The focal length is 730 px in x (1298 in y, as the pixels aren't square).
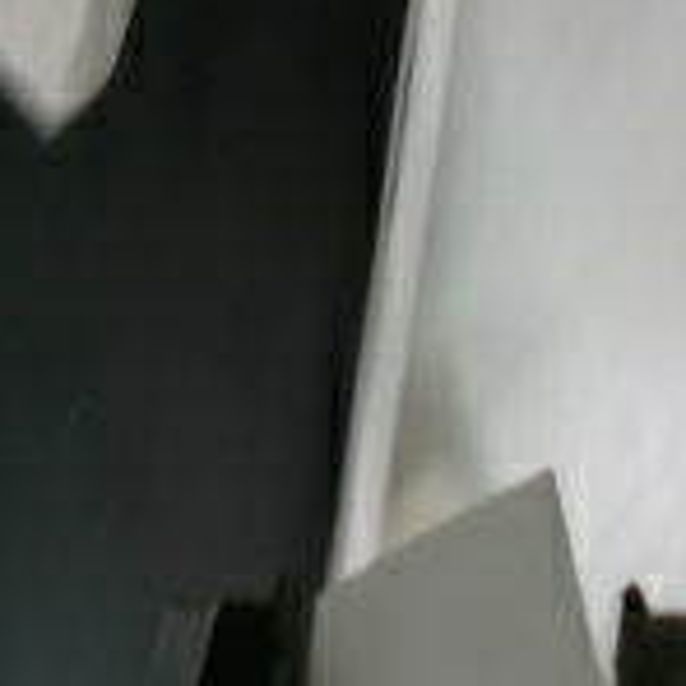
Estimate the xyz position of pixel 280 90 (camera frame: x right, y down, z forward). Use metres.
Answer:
(-0.014, -0.033, 0.169)

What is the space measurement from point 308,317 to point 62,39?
6.3 cm

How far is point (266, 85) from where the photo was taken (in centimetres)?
16.9

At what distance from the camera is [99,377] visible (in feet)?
0.597

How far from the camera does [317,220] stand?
175 mm

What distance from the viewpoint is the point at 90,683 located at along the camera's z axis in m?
0.198

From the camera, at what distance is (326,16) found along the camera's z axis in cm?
16.6

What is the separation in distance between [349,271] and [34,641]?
0.314 feet

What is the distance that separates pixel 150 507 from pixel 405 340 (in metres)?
0.067

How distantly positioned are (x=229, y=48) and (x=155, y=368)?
4.7 centimetres

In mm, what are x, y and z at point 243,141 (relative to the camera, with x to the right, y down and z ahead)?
(-23, -26, 171)

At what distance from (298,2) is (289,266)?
0.115ft

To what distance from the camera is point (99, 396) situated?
0.183 m

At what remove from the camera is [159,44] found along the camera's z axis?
0.167m

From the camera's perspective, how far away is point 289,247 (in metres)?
0.176

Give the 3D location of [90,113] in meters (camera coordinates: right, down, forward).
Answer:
(-0.057, -0.029, 0.170)

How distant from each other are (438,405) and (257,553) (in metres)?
0.051

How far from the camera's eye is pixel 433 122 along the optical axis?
171 millimetres
